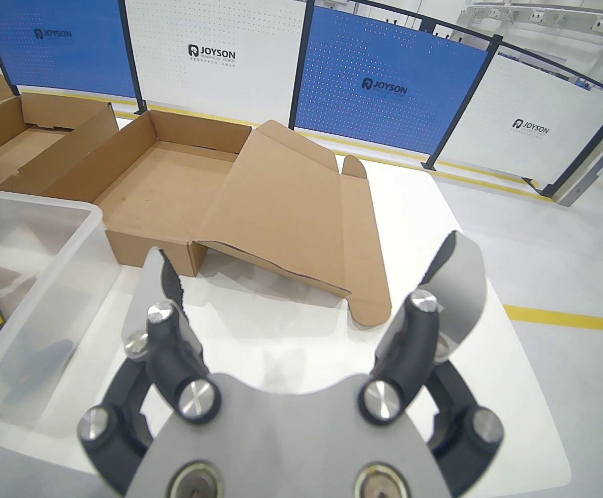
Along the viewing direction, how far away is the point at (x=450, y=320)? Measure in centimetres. The point at (x=450, y=320) sits about 8.4 cm away.
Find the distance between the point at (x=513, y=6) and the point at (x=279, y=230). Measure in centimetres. Estimated: 354.4 cm.
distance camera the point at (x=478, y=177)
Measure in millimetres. 2401 mm.
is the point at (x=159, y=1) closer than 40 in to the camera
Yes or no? No.
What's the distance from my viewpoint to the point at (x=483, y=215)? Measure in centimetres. About 194.9 cm from the camera.
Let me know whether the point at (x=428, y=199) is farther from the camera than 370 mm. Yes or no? Yes.
